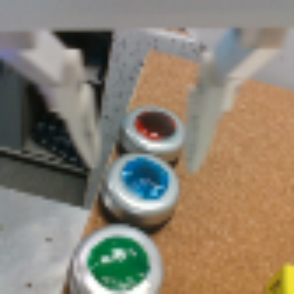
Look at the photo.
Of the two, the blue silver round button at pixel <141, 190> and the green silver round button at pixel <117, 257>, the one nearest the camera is the green silver round button.
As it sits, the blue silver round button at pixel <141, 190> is 4.3 cm tall.
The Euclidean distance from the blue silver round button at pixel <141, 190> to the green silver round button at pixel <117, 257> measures 6.4 cm.
